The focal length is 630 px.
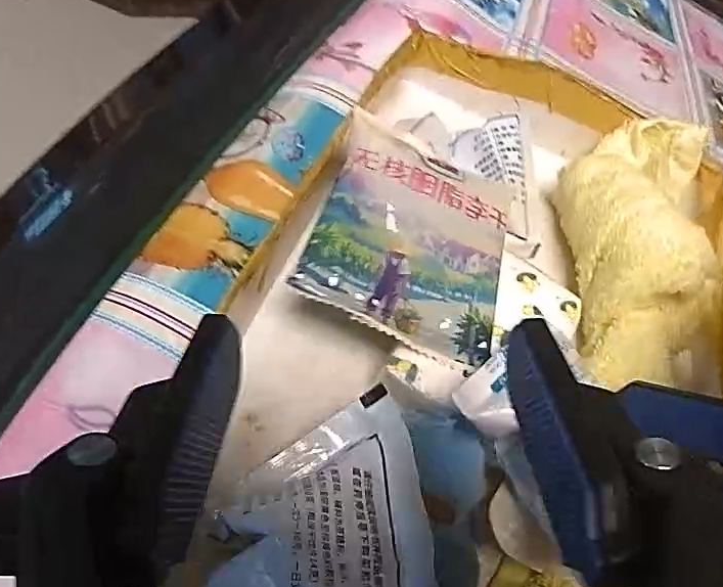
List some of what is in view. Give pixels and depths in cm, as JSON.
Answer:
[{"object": "silver foil packet", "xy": [318, 568], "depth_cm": 13.3}]

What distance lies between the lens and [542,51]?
37.9cm

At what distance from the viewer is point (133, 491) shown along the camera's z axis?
0.076 meters

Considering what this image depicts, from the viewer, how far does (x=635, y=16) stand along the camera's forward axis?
1.587 feet

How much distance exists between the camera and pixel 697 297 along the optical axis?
0.220m

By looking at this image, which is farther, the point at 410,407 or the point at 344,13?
the point at 344,13

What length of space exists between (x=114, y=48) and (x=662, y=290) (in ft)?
4.773

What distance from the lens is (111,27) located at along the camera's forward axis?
4.552 feet

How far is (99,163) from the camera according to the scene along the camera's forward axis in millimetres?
228

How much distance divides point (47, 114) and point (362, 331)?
123.6cm

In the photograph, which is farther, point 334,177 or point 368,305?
point 334,177

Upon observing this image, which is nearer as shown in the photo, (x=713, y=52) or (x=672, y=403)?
(x=672, y=403)

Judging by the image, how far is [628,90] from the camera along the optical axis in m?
0.392

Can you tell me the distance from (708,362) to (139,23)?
5.095ft

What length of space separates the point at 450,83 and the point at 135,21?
1412 millimetres

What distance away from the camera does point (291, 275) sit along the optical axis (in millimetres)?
182

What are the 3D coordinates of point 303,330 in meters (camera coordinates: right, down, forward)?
(-0.019, 0.013, 0.209)

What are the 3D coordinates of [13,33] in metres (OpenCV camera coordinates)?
(-0.862, -0.600, 1.279)
